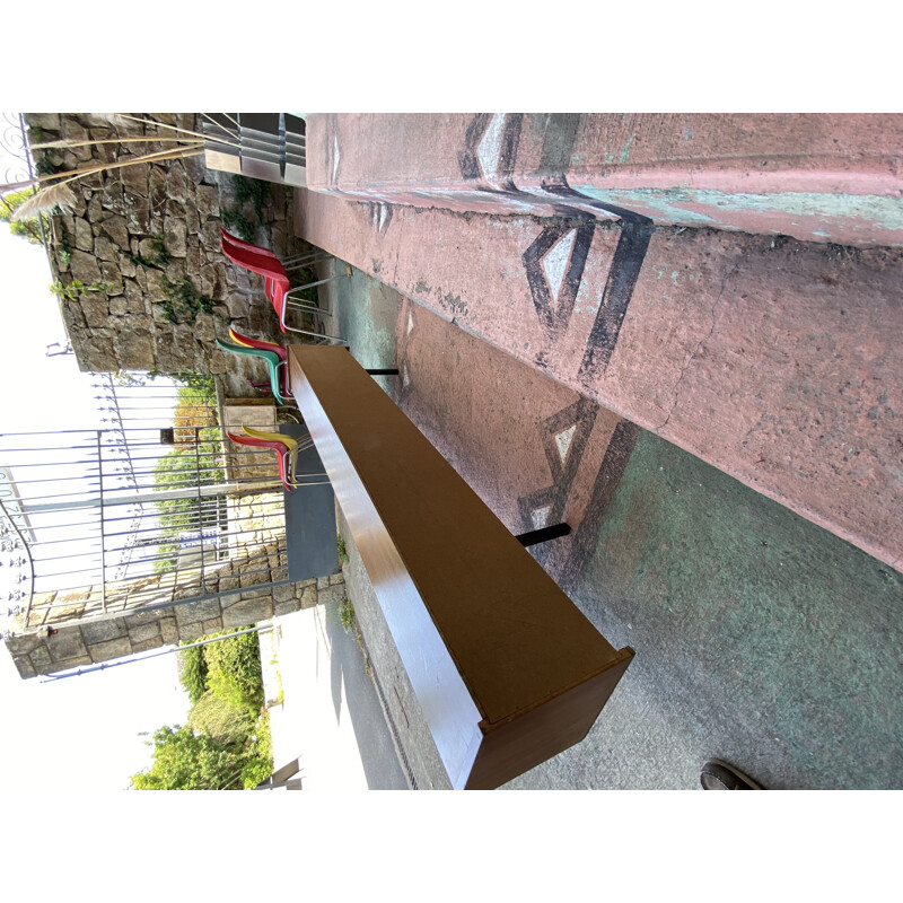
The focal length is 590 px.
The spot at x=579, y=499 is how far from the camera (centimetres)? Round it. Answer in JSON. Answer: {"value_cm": 156}
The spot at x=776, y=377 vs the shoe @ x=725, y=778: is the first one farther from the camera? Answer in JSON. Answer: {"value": false}
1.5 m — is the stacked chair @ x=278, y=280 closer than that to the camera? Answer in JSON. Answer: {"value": false}
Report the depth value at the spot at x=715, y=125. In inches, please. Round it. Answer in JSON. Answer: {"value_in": 32}
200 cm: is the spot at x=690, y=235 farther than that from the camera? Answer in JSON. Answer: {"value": false}
